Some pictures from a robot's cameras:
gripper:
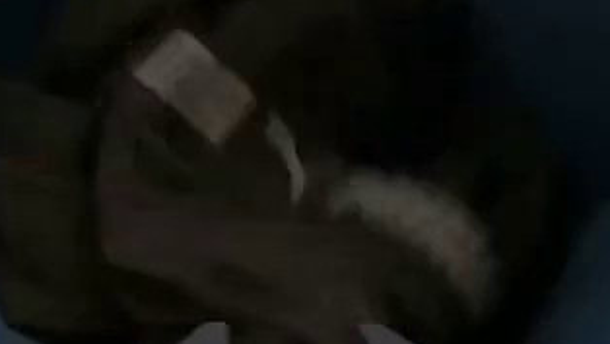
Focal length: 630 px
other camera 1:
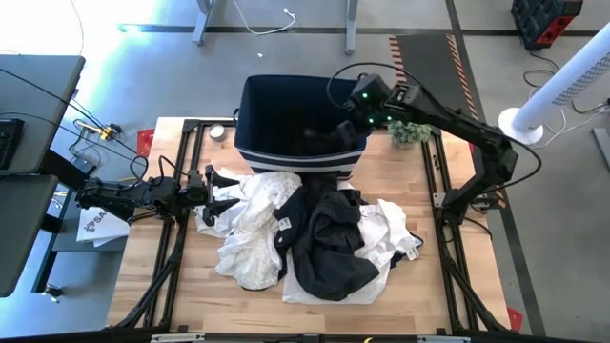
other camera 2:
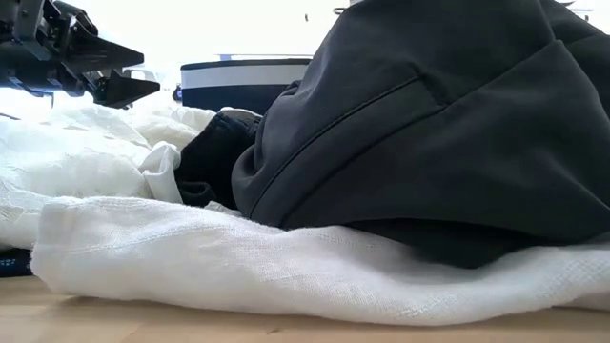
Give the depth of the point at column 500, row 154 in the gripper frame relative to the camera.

26.1 centimeters

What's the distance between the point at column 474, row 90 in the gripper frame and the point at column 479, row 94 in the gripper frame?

0.2 centimeters

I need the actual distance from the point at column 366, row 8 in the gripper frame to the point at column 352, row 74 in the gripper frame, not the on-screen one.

2.5 centimeters

